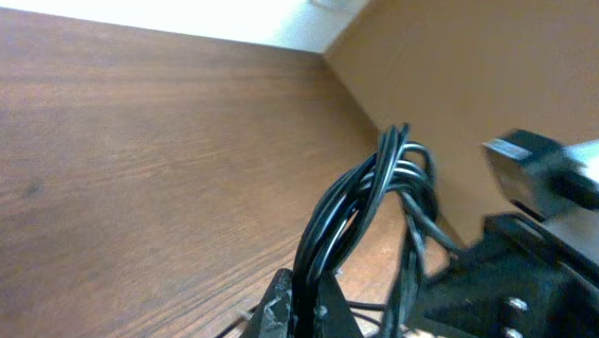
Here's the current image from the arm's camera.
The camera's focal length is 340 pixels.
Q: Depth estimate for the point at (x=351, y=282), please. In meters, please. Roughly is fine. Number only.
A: 0.51
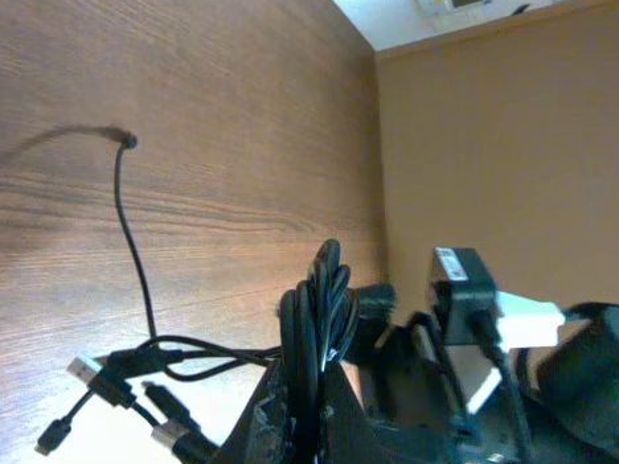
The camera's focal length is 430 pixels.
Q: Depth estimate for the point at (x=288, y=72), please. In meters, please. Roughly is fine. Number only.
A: 0.61
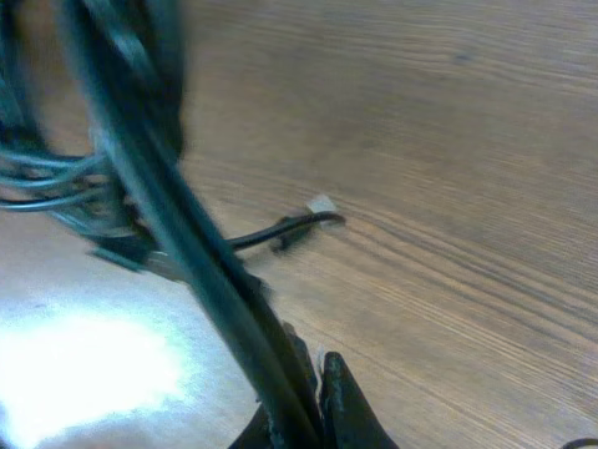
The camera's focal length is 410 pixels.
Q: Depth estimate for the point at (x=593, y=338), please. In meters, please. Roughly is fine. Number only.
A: 0.24
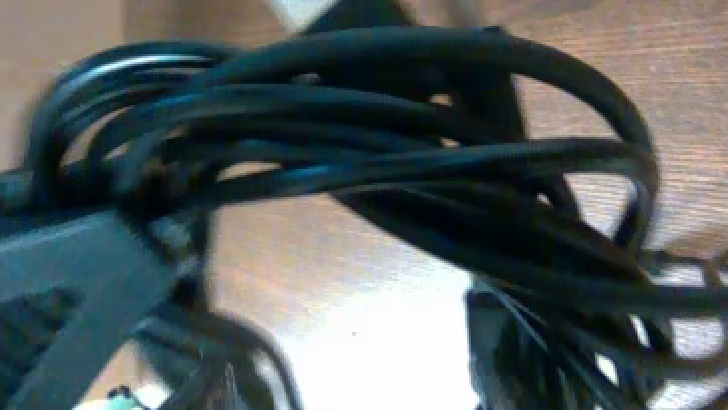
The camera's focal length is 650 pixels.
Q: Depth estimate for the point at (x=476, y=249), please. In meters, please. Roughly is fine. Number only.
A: 0.10
